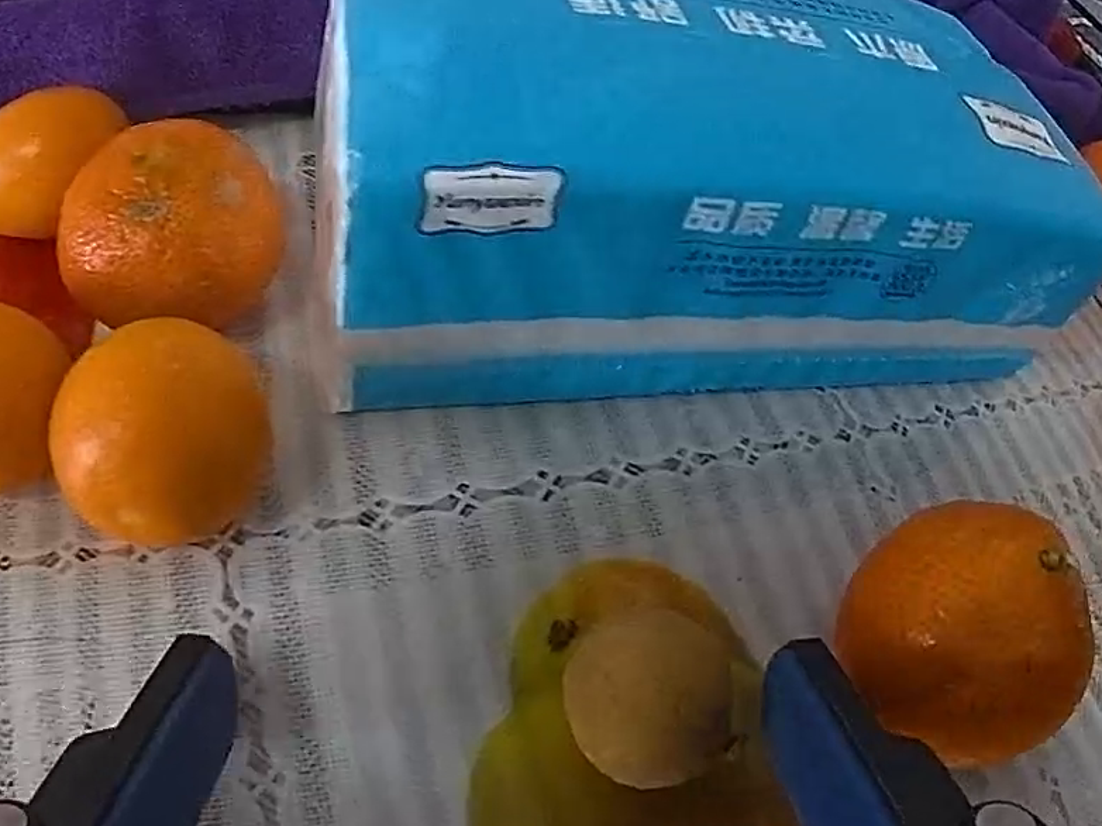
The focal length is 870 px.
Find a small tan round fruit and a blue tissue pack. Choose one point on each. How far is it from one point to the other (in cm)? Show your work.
Small tan round fruit: pixel (651, 675), depth ~ 11.2 cm
Blue tissue pack: pixel (603, 167), depth ~ 11.4 cm
Offset in the image plane ~ 6.9 cm
Depth offset = 11.4 - 11.2 = 0.2 cm
Total distance = sqrt(offset in the image plane**2 + depth offset**2) = sqrt(6.9**2 + 0.2**2) = 6.9 cm
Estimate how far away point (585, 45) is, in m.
0.125
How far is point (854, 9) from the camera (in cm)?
15.6
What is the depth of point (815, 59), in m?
0.137
